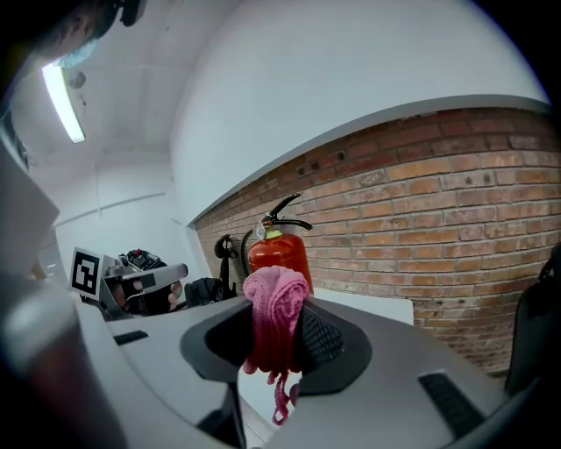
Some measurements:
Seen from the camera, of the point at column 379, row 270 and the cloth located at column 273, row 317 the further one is the point at column 379, row 270.
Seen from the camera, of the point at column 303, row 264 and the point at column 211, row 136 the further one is the point at column 211, row 136.
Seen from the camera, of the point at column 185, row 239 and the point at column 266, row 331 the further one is the point at column 185, row 239.
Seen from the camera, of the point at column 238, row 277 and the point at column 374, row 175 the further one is the point at column 238, row 277.
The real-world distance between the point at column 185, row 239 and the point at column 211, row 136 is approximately 208 cm.
